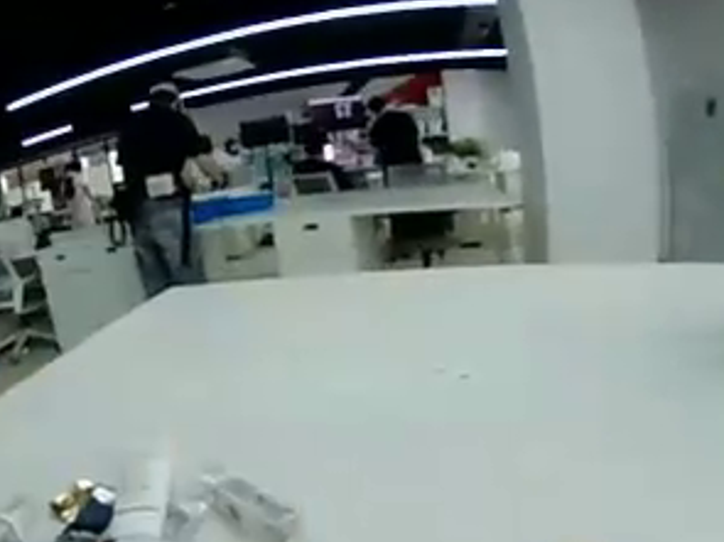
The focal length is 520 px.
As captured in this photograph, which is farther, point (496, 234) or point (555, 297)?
point (496, 234)

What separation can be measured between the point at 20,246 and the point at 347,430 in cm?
327.9

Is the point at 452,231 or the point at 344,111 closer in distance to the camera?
the point at 452,231

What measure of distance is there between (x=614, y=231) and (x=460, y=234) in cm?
116.6

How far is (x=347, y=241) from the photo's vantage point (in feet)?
8.146

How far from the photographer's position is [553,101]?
2.465 metres

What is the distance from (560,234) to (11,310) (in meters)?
3.419

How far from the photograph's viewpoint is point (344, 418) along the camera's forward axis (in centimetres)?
54.7

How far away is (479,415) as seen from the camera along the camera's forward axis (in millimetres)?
529

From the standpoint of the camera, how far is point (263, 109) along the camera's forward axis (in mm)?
5595

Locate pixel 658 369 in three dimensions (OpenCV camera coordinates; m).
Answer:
(0.396, 0.109, 0.586)

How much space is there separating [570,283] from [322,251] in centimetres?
163.8

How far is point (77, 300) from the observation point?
2.727m

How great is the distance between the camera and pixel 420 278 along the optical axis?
111.0cm

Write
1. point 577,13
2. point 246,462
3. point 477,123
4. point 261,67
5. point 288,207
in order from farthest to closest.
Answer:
point 477,123
point 261,67
point 288,207
point 577,13
point 246,462

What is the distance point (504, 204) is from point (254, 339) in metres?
1.957

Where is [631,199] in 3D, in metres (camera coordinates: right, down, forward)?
(1.509, -0.427, 2.558)

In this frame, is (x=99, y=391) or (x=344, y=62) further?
(x=344, y=62)

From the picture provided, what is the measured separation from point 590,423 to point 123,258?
103.69 inches

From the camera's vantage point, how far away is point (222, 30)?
14.752 ft

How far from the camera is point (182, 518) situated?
0.382 meters

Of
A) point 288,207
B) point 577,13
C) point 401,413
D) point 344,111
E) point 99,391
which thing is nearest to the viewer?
point 401,413

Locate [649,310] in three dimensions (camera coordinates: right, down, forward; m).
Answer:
(0.510, 0.049, 0.804)
